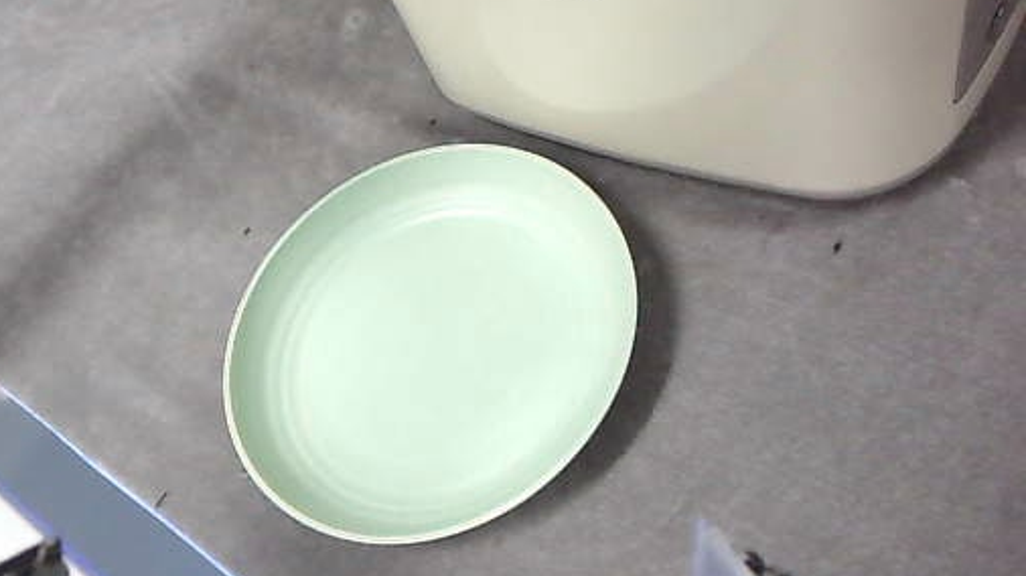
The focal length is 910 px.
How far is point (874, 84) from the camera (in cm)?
30.7
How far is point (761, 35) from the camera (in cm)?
30.2
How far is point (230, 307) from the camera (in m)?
0.500
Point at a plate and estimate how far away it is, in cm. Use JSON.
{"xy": [428, 337], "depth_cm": 43.0}
